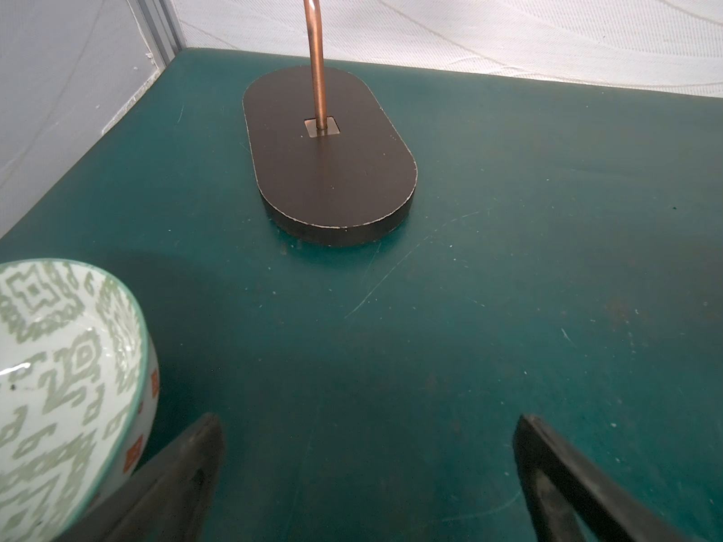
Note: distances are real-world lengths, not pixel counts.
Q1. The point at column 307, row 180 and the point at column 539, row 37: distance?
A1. Approximately 301 millimetres.

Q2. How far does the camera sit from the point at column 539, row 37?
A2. Roughly 308 millimetres from the viewpoint.

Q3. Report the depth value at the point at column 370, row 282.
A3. Maybe 192 millimetres.

